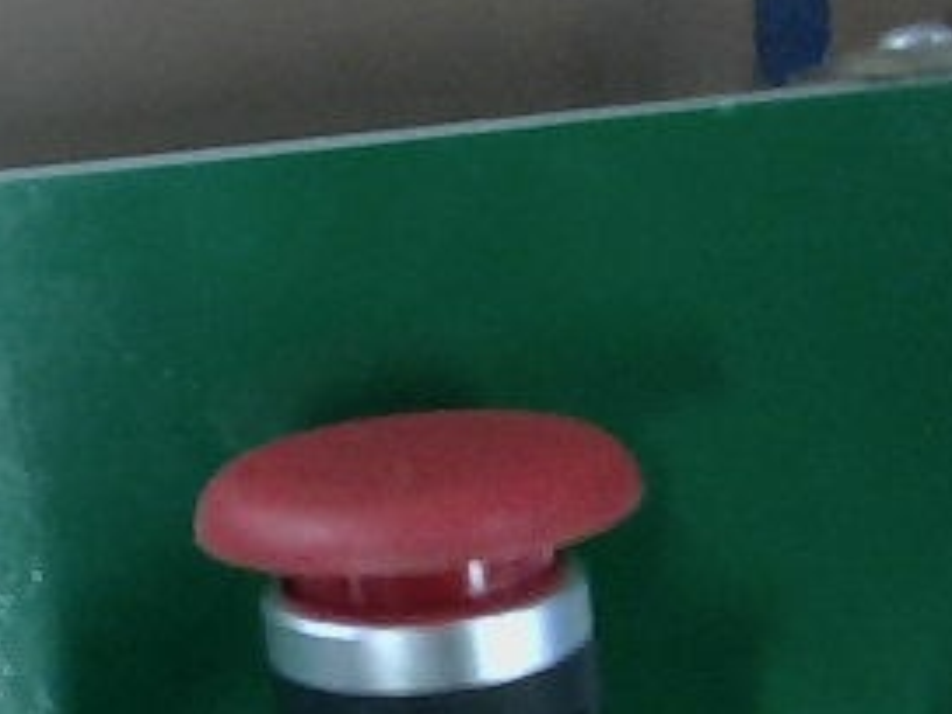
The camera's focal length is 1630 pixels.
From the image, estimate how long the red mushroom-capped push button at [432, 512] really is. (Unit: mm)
40mm
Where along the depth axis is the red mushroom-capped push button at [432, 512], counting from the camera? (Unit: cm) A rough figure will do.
15cm
